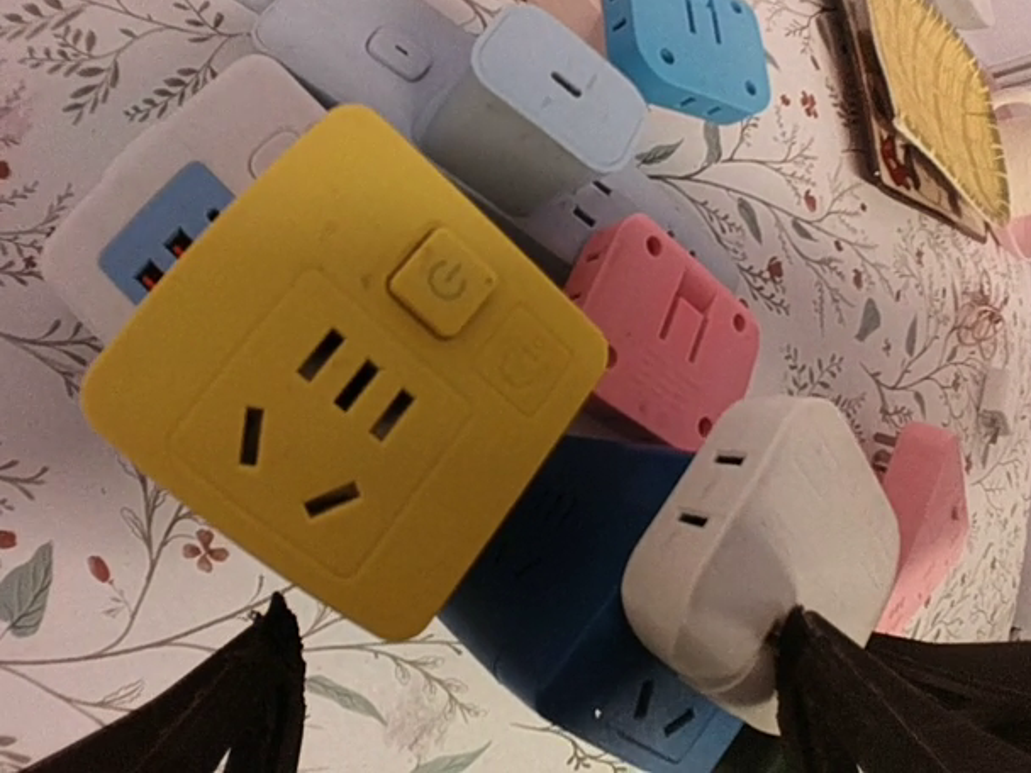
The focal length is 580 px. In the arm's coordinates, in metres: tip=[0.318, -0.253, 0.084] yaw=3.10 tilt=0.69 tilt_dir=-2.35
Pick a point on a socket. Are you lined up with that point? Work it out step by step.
Socket: pixel (302, 417)
Where the gripper would land if it went straight down: (540, 650)
Offset right in the picture ≈ -0.039 m
Offset up in the picture ≈ 0.043 m
Picture right, in the arm's axes = (cos(yaw), sin(yaw)) = (cos(3.10), sin(3.10)) = (-0.999, 0.042)
Picture up, in the arm's axes = (-sin(yaw), cos(yaw)) = (-0.042, -0.999)
Move = offset right * picture right + offset up * picture up = -0.039 * (-0.999, 0.042) + 0.043 * (-0.042, -0.999) = (0.037, -0.045) m
Goal = tip + move = (0.318, -0.253) + (0.037, -0.045) = (0.355, -0.298) m
Distance to move = sqrt(0.037^2 + (-0.045)^2) = 0.058 m
Lined up (within 0.02 m)? 0.058 >= 0.02, so no
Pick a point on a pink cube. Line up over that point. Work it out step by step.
Pink cube: pixel (684, 339)
Where the gripper would land if it went straight down: (540, 650)
Offset right in the picture ≈ 0.066 m
Offset up in the picture ≈ 0.060 m
Picture right, in the arm's axes = (cos(yaw), sin(yaw)) = (cos(3.10), sin(3.10)) = (-0.999, 0.042)
Picture up, in the arm's axes = (-sin(yaw), cos(yaw)) = (-0.042, -0.999)
Move = offset right * picture right + offset up * picture up = 0.066 * (-0.999, 0.042) + 0.060 * (-0.042, -0.999) = (-0.068, -0.057) m
Goal = tip + move = (0.318, -0.253) + (-0.068, -0.057) = (0.250, -0.310) m
Distance to move = sqrt((-0.068)^2 + (-0.057)^2) = 0.089 m
Lined up before moving (within 0.02 m)? 0.089 >= 0.02, so no
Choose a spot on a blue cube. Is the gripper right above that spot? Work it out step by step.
Blue cube: pixel (684, 39)
Where the gripper would land if it went straight down: (540, 650)
Offset right in the picture ≈ 0.073 m
Offset up in the picture ≈ 0.160 m
Picture right, in the arm's axes = (cos(yaw), sin(yaw)) = (cos(3.10), sin(3.10)) = (-0.999, 0.042)
Picture up, in the arm's axes = (-sin(yaw), cos(yaw)) = (-0.042, -0.999)
Move = offset right * picture right + offset up * picture up = 0.073 * (-0.999, 0.042) + 0.160 * (-0.042, -0.999) = (-0.080, -0.157) m
Goal = tip + move = (0.318, -0.253) + (-0.080, -0.157) = (0.238, -0.410) m
Distance to move = sqrt((-0.080)^2 + (-0.157)^2) = 0.176 m
Lined up (within 0.02 m)? 0.176 >= 0.02, so no
